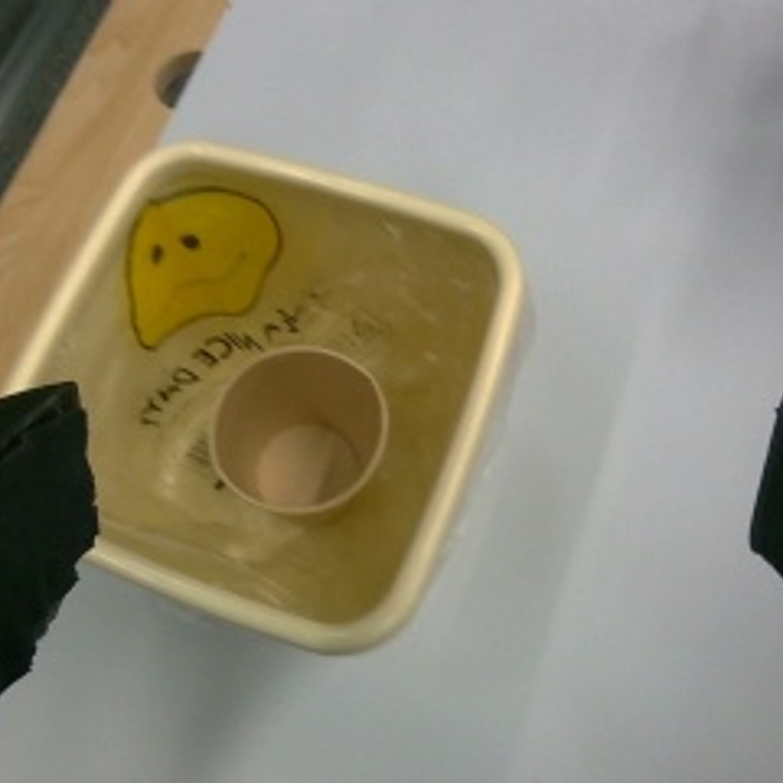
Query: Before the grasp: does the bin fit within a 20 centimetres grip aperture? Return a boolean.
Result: True
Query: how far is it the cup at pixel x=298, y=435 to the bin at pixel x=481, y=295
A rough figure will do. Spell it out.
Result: Fifteen centimetres.
